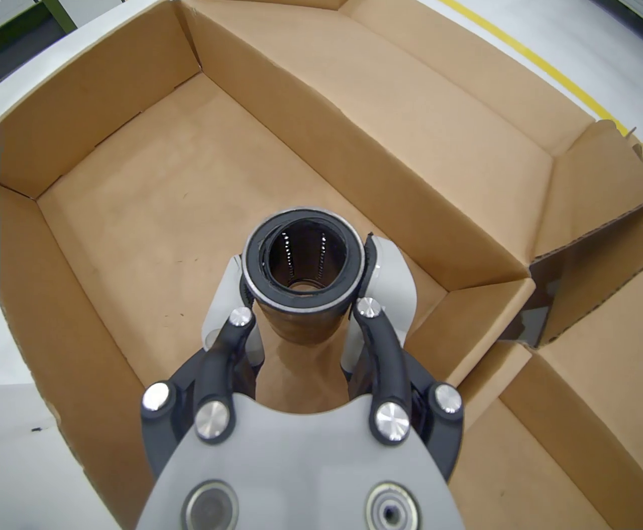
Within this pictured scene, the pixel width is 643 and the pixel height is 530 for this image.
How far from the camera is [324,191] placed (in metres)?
0.193

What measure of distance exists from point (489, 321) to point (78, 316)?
250 millimetres

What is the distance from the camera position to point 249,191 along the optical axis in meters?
0.197

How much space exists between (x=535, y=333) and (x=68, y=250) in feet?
1.056

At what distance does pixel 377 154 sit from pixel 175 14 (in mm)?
215

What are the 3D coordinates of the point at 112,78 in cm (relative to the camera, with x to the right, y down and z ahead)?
(-16.7, -14.7, 18.9)

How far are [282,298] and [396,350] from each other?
4.5 cm

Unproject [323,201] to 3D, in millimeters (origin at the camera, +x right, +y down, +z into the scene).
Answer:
(9, -41, 191)

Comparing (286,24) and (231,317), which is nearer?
(231,317)

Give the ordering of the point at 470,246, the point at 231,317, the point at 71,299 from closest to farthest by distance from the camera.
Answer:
1. the point at 231,317
2. the point at 470,246
3. the point at 71,299

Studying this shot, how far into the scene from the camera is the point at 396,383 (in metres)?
0.064

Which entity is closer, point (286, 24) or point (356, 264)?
point (356, 264)

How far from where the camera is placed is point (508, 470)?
0.136m

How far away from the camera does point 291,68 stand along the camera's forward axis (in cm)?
14.7

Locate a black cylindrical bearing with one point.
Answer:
(303, 273)

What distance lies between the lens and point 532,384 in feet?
0.372

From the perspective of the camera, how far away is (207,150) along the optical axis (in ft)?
0.690

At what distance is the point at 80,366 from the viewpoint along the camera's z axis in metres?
0.133
